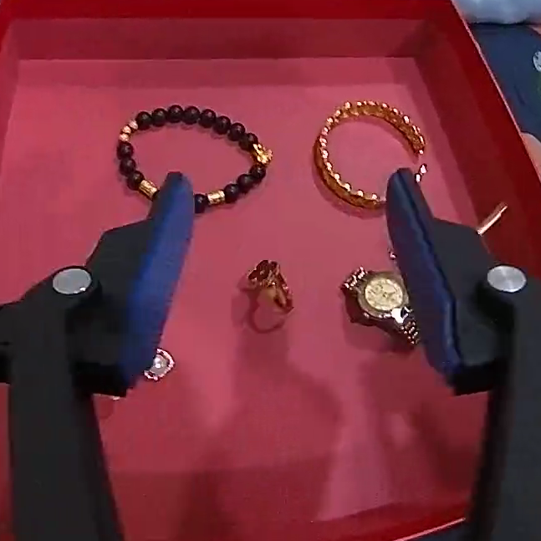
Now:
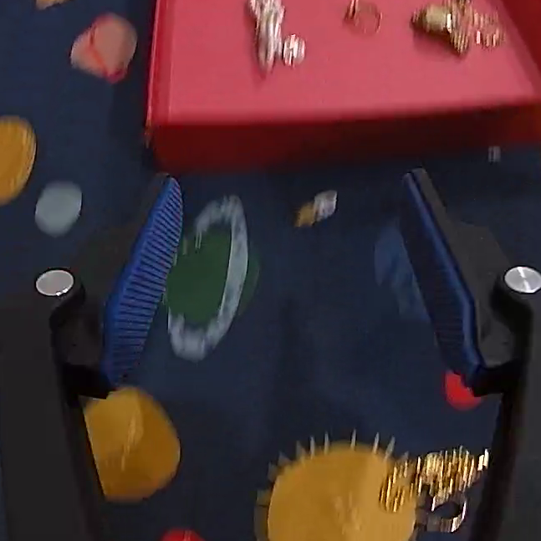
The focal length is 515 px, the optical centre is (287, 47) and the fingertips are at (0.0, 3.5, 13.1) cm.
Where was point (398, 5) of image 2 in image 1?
[325, 256]
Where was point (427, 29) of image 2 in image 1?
[366, 315]
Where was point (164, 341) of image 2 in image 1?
out of view
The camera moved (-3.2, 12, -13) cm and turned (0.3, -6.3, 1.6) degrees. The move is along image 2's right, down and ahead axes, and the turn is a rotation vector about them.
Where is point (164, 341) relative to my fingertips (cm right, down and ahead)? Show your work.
Same point in image 1: out of view, so can't triangulate
Depth ≈ 18.6 cm
Right of the camera ≈ -5.2 cm
Down from the camera ≈ 12.3 cm
From the fingertips = (right, down, depth) - fingertips = (-5.2, 12.3, 18.6) - (0.0, 3.5, 13.1) = (-5.2, 8.8, 5.5) cm
Between the fingers? no
